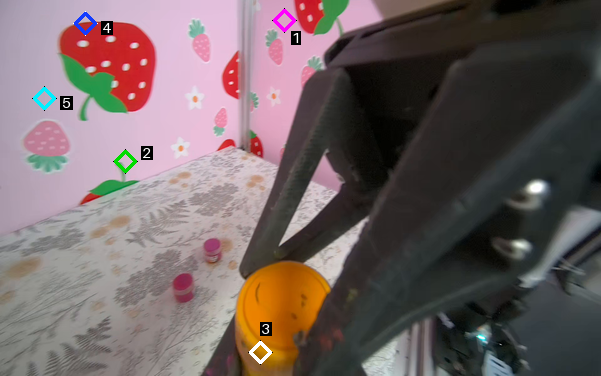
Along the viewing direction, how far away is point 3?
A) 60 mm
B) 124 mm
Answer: A
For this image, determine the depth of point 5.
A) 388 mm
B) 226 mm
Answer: A
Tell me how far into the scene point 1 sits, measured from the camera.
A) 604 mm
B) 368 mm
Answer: A
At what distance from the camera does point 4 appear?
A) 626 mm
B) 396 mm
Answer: B
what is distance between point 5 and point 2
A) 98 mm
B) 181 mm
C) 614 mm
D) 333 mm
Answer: B
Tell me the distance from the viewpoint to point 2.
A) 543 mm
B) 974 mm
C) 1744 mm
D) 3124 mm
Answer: A
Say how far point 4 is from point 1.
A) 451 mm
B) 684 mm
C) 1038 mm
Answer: A
